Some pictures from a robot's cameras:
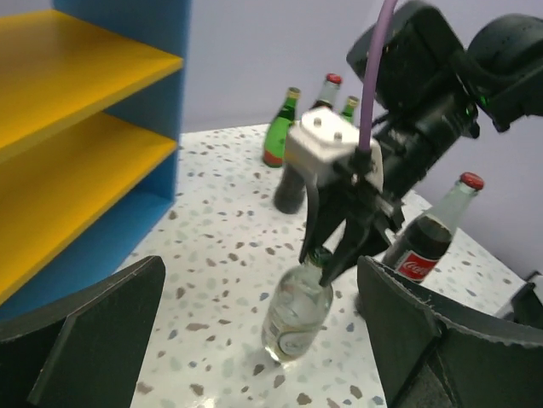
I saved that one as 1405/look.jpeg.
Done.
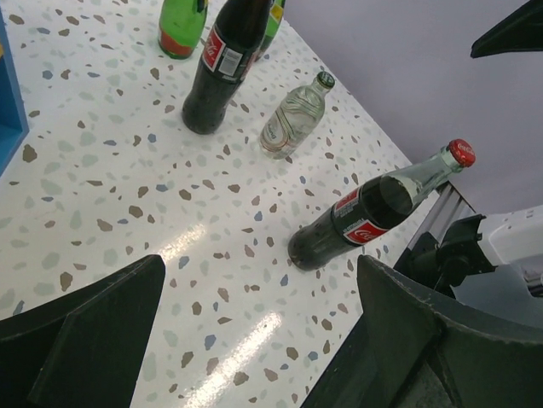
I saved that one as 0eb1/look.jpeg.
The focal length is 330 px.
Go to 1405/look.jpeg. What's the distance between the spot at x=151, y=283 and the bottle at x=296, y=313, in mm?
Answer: 241 mm
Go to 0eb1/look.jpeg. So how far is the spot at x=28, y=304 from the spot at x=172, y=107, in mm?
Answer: 327 mm
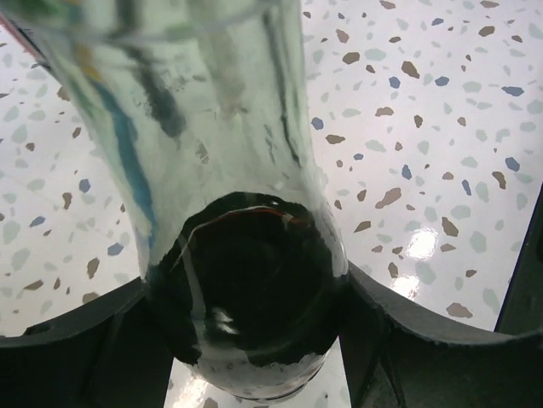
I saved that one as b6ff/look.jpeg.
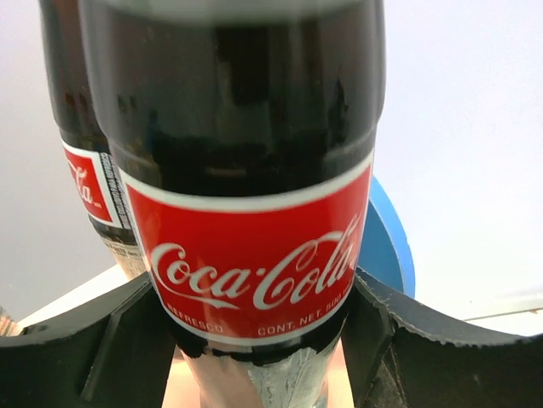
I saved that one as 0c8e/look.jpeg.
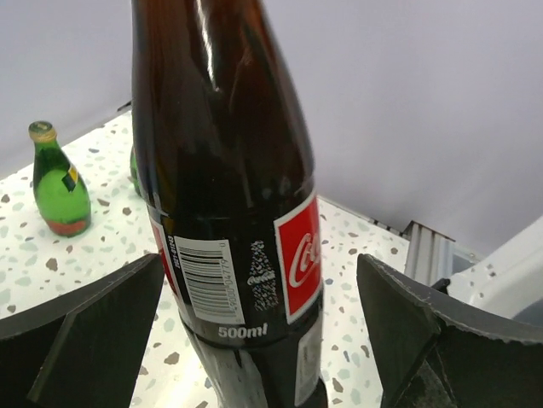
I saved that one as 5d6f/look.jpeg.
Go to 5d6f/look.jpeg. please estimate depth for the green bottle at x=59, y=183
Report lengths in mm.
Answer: 458 mm
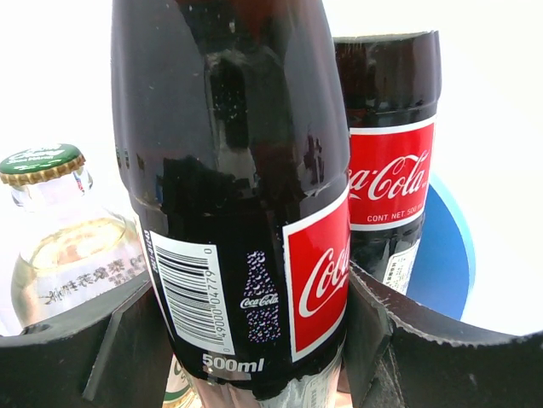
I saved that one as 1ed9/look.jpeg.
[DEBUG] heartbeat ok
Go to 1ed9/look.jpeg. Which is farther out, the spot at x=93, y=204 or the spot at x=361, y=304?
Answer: the spot at x=93, y=204
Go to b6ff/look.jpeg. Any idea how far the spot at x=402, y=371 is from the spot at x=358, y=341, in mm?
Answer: 34 mm
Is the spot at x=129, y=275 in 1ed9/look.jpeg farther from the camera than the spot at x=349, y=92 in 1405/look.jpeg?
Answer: no
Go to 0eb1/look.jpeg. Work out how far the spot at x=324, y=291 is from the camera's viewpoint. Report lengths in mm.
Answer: 501 mm
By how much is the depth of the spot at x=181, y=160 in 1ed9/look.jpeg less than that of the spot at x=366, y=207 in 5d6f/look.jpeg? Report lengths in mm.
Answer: 681 mm
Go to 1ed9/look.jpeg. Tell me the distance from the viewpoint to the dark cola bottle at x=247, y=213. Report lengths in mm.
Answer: 69 mm
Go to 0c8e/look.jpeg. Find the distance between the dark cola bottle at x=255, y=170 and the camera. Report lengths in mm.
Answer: 63 mm
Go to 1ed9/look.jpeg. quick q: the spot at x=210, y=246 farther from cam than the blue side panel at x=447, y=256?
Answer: no
